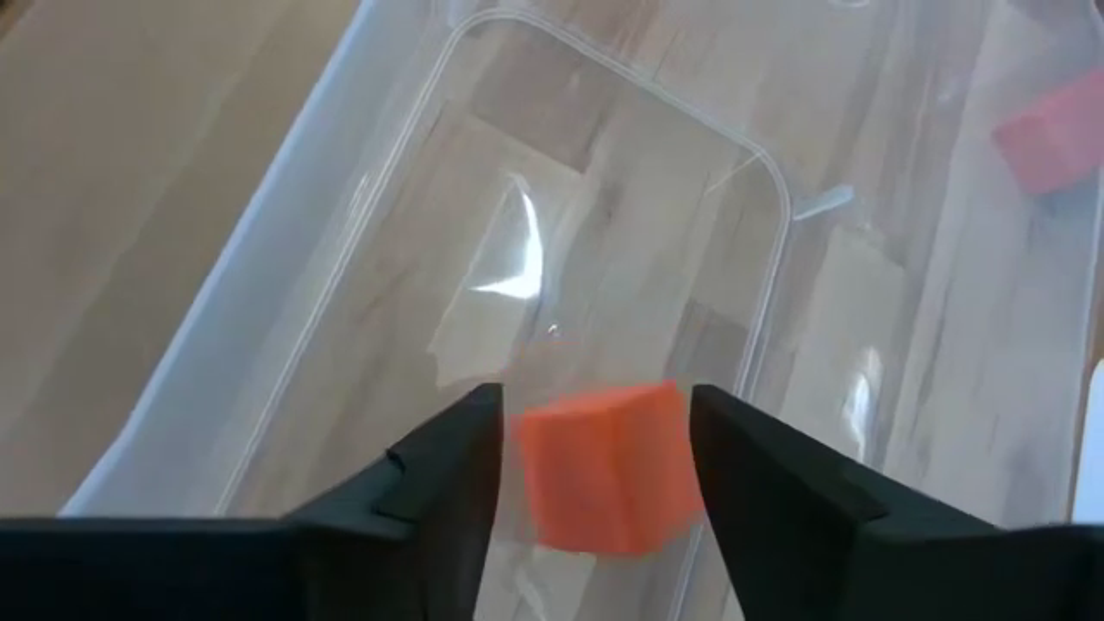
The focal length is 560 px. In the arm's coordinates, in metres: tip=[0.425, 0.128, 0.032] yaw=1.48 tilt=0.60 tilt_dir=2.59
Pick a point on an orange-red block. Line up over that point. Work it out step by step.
Orange-red block: at (602, 466)
Going straight down, the gripper lands at: (585, 413)
Gap right in the image ≈ 0.004 m
Gap up in the image ≈ -0.012 m
Image right, in the arm's axes = (cos(yaw), sin(yaw)) = (cos(1.48), sin(1.48)) = (0.091, 0.996)
Image up, in the arm's axes = (-sin(yaw), cos(yaw)) = (-0.996, 0.091)
Move = gap right · image right + gap up · image up = 0.004 · (0.091, 0.996) + (-0.012) · (-0.996, 0.091) = (0.012, 0.003) m
New position = tip + move = (0.425, 0.128) + (0.012, 0.003) = (0.437, 0.131) m
Length of the move = √(0.012² + 0.003²) = 0.012 m
Lined up to begin with (within 0.02 m)? 0.012 < 0.02, so yes
